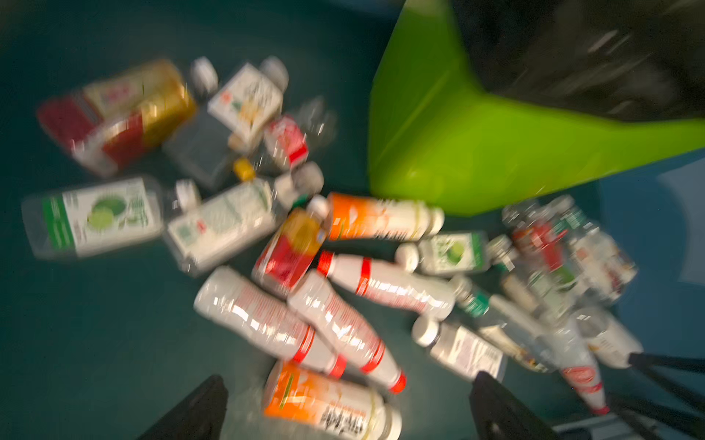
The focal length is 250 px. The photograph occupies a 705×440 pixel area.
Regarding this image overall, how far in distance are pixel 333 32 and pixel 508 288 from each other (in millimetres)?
533

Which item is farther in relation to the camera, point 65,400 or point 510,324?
point 510,324

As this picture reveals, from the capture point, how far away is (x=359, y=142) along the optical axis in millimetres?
430

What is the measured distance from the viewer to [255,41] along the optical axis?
40.4 cm

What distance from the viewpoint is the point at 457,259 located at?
40.0cm

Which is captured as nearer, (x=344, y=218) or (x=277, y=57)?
(x=344, y=218)

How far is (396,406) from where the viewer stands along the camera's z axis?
14.97 inches

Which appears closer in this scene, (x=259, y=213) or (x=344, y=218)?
(x=259, y=213)

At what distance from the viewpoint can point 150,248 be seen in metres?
0.316

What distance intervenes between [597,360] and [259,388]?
0.669m

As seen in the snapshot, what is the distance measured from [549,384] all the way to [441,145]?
50.2cm

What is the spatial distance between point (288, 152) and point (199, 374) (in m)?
0.291

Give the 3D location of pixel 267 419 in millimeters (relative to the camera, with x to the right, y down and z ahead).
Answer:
(-106, 223, 328)

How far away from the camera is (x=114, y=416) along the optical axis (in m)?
0.281

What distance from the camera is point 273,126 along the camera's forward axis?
0.334 m

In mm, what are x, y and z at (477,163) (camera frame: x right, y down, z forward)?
(152, -83, 289)

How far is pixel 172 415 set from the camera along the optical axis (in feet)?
0.239
